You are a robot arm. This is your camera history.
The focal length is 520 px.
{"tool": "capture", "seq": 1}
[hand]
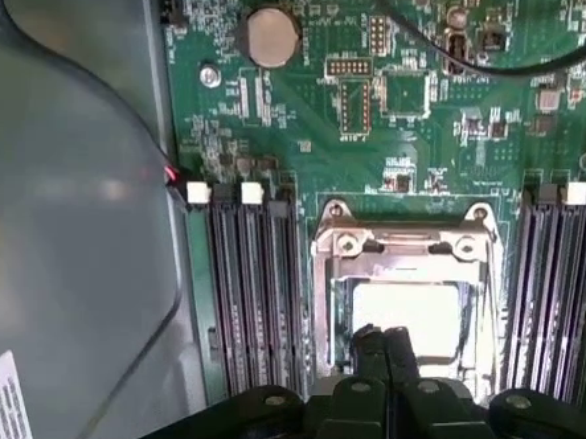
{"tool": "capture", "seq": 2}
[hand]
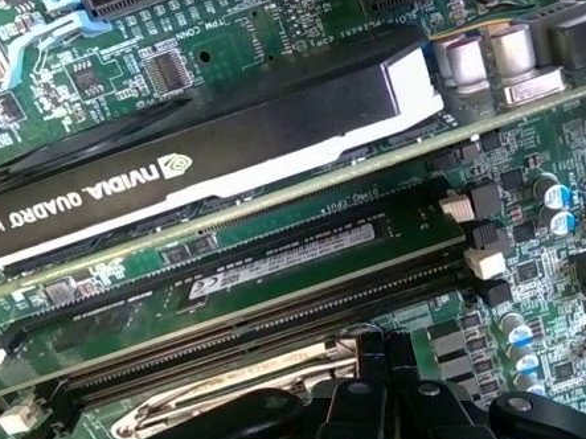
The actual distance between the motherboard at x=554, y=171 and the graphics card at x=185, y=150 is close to 0.121 m.
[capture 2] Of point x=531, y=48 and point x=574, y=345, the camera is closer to point x=531, y=48.
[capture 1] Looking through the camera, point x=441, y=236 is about 0.200 m away.
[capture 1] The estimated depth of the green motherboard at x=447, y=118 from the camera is 0.188 m.
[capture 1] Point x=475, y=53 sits 0.177 m from the camera.
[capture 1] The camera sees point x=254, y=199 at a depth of 0.194 m.
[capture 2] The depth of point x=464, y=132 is 0.073 m.
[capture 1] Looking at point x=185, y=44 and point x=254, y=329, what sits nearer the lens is point x=185, y=44.
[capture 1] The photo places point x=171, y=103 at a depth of 0.208 m.
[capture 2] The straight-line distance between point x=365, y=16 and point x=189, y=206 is 0.080 m.
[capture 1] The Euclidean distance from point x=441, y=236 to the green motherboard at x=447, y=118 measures 0.046 m.
